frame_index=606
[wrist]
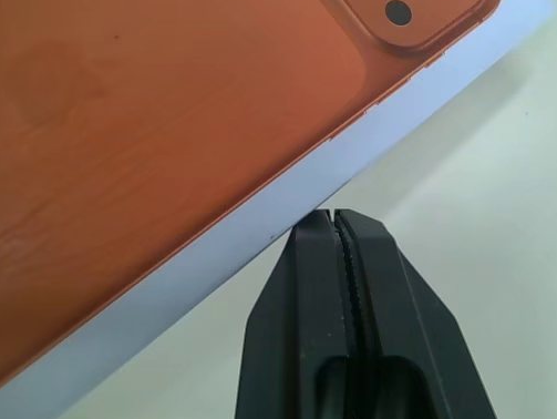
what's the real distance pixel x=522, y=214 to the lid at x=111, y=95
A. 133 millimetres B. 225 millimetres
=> A
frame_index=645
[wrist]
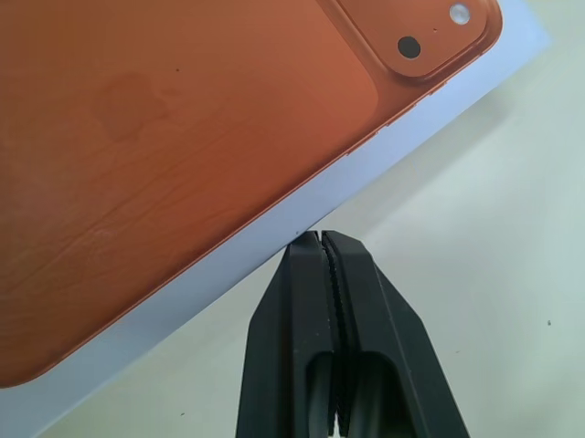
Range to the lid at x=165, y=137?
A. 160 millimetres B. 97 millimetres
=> B
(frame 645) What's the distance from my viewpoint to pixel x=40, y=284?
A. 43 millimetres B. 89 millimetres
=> B
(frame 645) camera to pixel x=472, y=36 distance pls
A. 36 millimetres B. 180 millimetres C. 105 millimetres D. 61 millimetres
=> C
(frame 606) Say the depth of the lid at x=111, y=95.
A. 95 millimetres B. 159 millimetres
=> A
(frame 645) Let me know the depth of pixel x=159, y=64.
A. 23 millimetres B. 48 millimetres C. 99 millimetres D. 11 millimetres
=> C
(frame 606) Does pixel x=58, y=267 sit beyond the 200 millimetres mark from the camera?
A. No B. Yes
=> A
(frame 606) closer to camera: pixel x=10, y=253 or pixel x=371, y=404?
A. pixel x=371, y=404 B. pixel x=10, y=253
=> A
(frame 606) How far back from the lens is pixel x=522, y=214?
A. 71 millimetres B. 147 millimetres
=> B
